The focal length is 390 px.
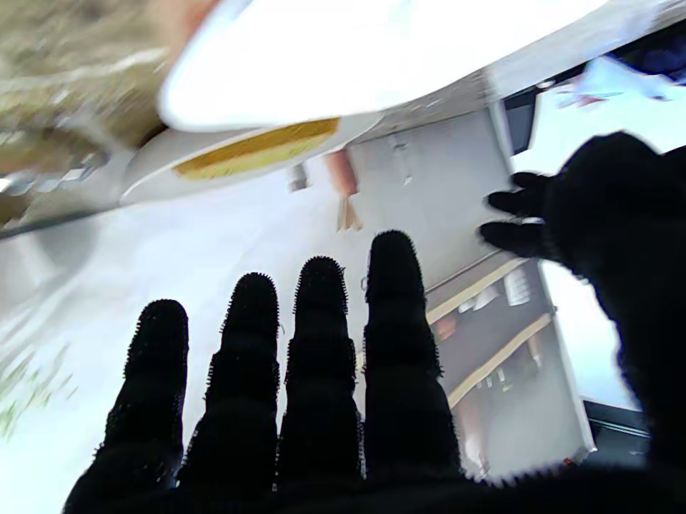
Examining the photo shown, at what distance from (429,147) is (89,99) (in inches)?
35.76

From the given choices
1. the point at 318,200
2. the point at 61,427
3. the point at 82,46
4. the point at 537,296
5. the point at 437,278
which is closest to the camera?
the point at 82,46

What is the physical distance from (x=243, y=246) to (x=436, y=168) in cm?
55.1

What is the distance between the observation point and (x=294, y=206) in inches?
32.18

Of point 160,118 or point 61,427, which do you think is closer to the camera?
point 160,118

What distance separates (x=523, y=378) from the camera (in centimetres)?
107.9

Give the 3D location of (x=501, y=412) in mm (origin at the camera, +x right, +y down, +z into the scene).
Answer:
(406, 398, 1025)

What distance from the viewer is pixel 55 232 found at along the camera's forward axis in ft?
1.91

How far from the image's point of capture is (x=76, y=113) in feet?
0.69

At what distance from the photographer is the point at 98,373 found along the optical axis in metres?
0.60

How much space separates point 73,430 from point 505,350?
967 mm

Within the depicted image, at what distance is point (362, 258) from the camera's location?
0.90 meters

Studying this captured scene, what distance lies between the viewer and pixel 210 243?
2.355ft

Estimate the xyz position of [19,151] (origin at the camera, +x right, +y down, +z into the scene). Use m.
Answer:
(-0.193, -0.063, 0.219)

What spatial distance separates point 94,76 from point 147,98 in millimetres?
47

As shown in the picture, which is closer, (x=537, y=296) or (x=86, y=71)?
(x=86, y=71)

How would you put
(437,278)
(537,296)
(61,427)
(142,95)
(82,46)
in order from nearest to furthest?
(82,46) < (142,95) < (61,427) < (437,278) < (537,296)

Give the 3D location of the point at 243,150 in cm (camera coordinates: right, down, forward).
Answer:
(-8.9, -9.5, 34.4)

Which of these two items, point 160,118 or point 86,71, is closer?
point 86,71

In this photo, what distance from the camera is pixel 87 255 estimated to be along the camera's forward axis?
0.61 m

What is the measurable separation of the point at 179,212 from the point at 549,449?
1.14 metres

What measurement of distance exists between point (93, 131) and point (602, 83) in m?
1.25

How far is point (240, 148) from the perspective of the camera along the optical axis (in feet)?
1.12
